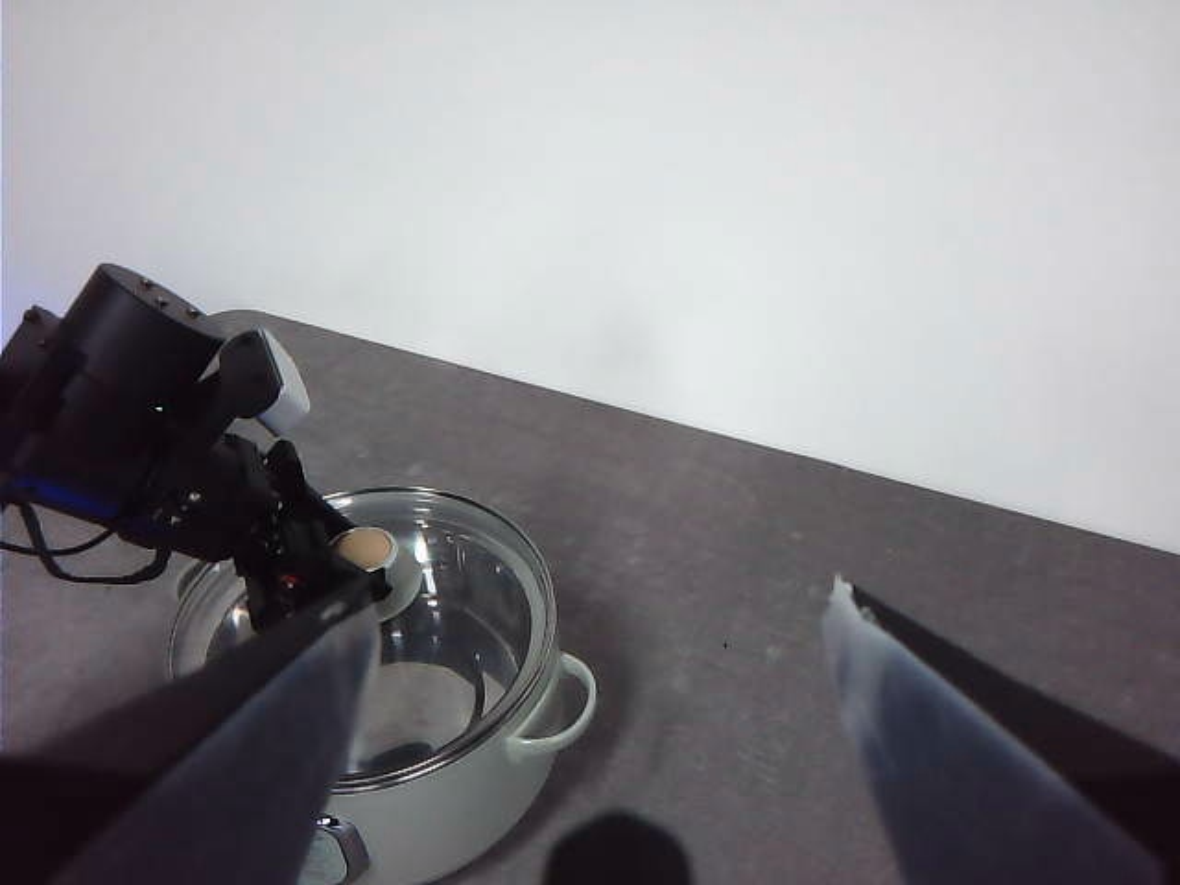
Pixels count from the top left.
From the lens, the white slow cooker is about 59.9 cm away.
